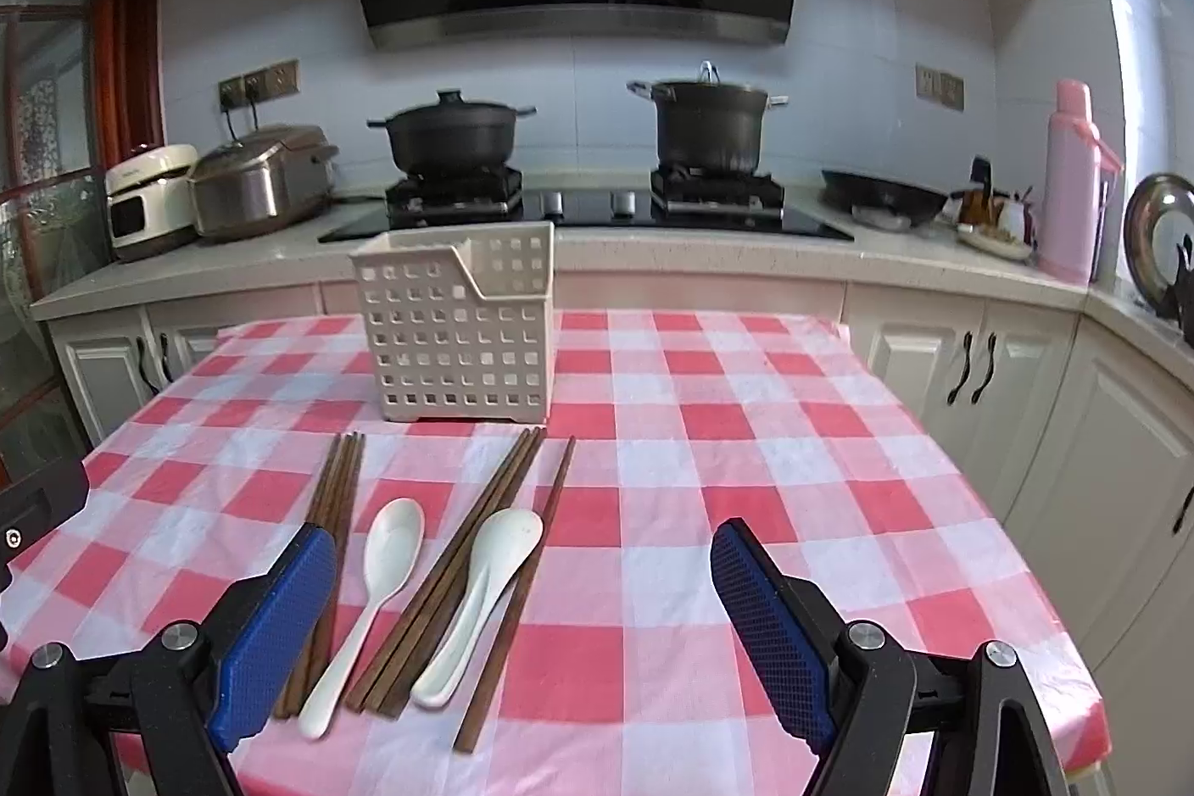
I need to know which is nearer the camera, the basket or the stick near <489, 678>. Answer in a sentence.
The stick is the nearer one.
teleop here, will the basket fit between the pads at 25 cm open?
yes
